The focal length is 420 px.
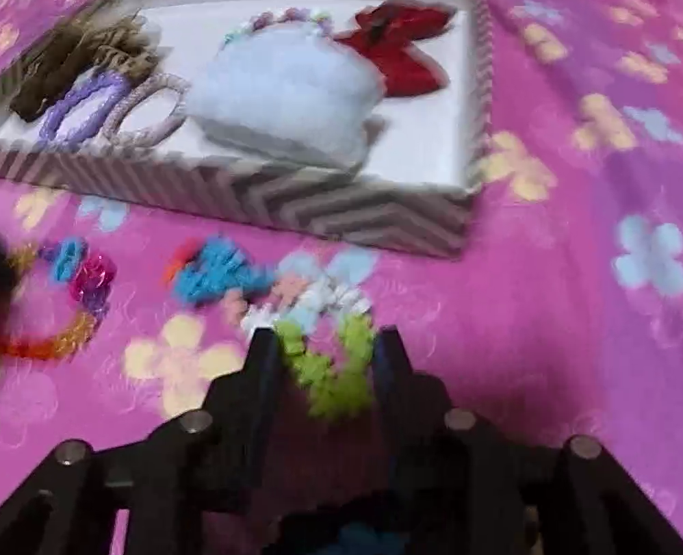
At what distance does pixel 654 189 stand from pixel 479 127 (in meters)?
0.089

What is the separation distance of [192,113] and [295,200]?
76 millimetres

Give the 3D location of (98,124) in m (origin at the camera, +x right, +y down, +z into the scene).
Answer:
(-0.142, -0.087, 0.203)

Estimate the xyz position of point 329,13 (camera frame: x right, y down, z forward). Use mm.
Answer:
(-7, -187, 256)

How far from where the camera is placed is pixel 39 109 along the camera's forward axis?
220mm

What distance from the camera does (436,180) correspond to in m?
0.167

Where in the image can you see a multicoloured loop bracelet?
[271,293]

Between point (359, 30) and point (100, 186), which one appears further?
point (359, 30)

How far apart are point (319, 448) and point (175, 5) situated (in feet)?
1.213

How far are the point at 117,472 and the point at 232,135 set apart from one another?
0.145 meters

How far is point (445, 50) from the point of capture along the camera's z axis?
0.731 feet

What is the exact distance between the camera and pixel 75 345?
138 mm

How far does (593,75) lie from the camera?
0.214 metres

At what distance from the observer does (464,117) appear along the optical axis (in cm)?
17.9

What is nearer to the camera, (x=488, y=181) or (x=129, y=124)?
(x=488, y=181)

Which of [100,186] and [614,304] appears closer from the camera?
[614,304]

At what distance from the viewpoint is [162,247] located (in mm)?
160

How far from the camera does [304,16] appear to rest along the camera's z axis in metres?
0.252
